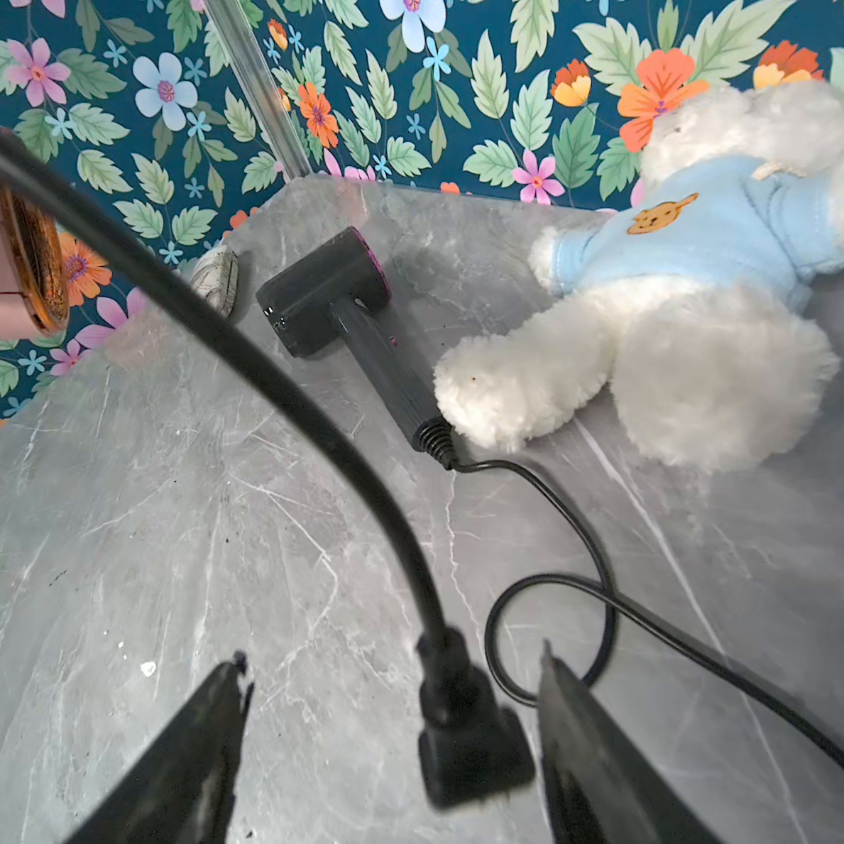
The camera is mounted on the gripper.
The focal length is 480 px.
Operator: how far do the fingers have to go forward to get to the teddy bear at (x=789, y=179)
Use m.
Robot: 0.218
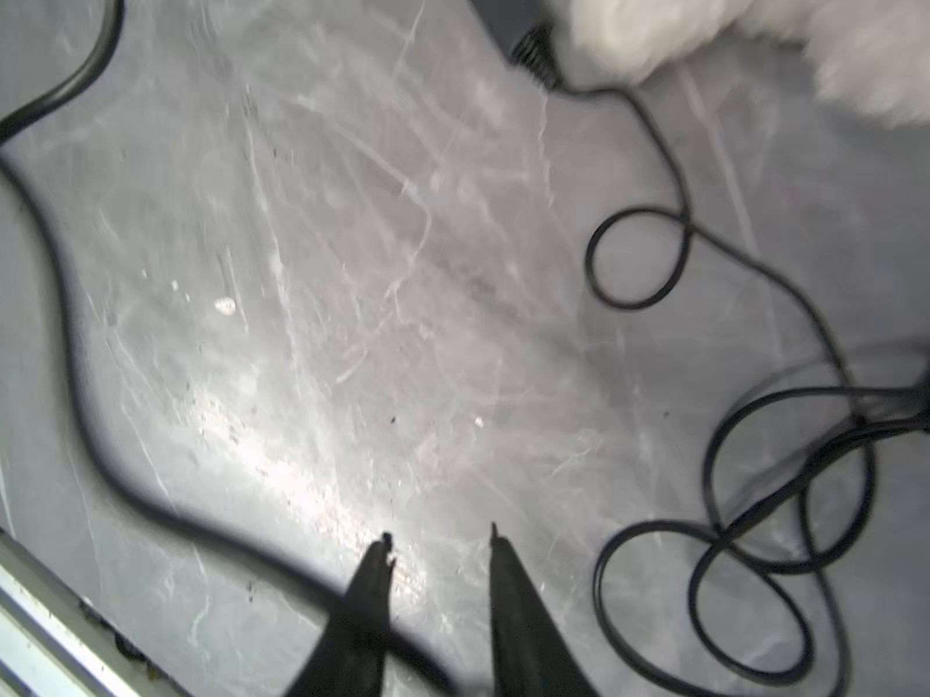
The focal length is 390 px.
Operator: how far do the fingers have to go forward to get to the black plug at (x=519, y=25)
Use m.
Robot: 0.220
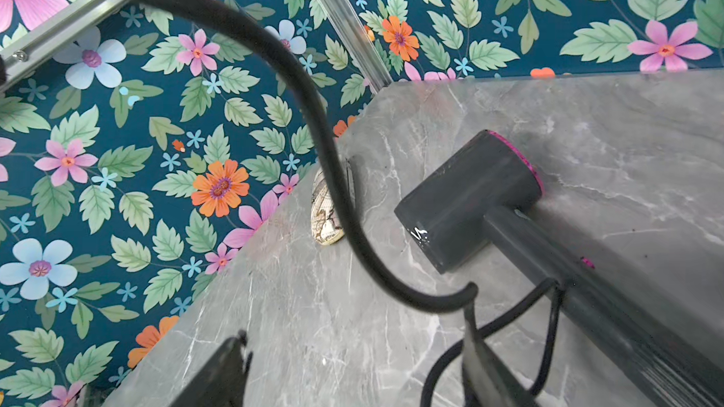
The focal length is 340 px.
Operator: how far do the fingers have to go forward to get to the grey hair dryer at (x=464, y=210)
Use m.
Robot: 0.177
